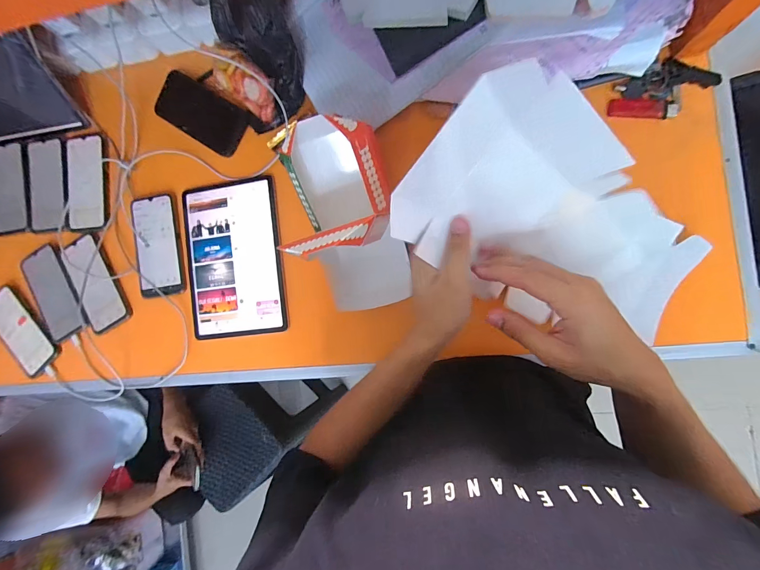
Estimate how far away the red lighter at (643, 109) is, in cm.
44.7
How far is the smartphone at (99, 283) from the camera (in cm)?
58.2
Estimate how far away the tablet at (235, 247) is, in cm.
54.3
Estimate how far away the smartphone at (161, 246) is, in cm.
56.2
